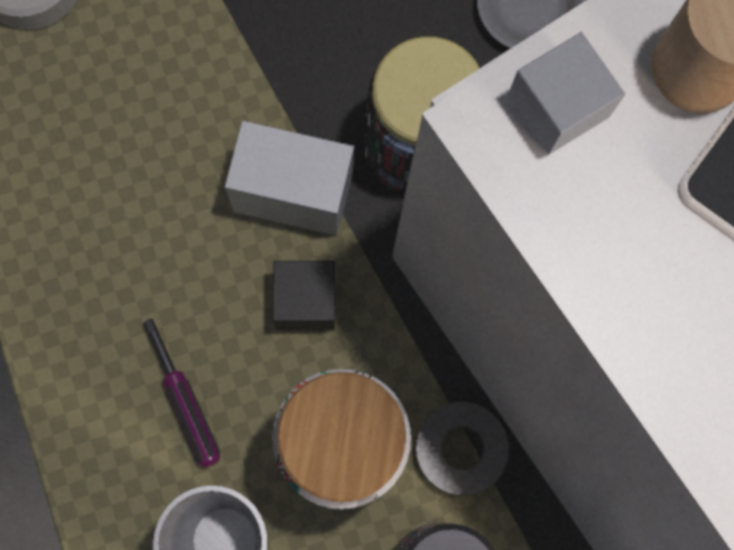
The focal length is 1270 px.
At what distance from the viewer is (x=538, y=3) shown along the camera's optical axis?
3.355 ft

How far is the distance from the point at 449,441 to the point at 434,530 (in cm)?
13.8

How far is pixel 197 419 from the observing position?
0.941m

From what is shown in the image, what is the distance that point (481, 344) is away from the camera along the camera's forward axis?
33.98 inches

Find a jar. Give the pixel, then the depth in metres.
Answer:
(341, 438), 0.811 metres

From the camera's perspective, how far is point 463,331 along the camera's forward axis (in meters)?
0.894

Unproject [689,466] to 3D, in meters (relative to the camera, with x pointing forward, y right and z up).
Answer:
(0.604, 0.152, -0.090)

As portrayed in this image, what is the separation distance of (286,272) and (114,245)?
14.5 cm

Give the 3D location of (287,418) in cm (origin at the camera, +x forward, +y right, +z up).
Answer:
(81.3, -5.1, -9.1)

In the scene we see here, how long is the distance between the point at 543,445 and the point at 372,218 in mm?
229

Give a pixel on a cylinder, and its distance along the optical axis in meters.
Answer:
(723, 37), 0.572 meters

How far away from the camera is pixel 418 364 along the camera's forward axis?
0.970 meters

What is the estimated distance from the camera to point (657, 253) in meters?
0.624

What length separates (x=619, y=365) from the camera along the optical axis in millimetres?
613

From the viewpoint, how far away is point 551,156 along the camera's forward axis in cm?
63.2
